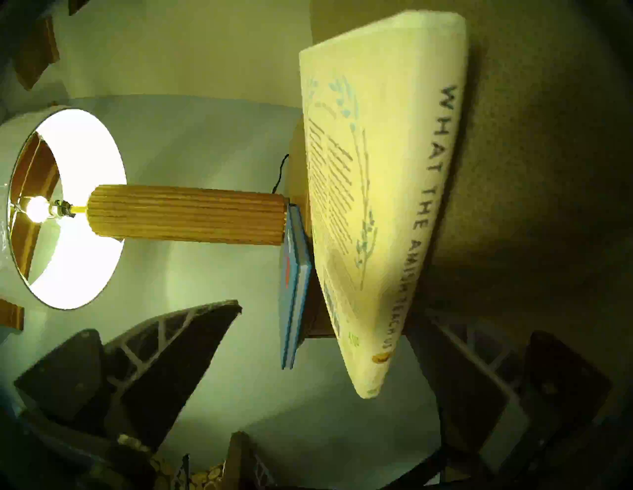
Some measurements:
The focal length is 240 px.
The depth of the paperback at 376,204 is 0.08 meters.
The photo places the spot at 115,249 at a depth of 0.64 meters.
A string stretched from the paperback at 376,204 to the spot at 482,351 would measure 0.06 meters.
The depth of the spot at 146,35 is 0.77 meters.
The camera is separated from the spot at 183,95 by 1.09 meters.
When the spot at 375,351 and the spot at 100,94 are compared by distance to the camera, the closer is the spot at 375,351.
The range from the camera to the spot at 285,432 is 0.68 meters.
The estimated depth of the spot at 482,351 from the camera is 0.06 meters.
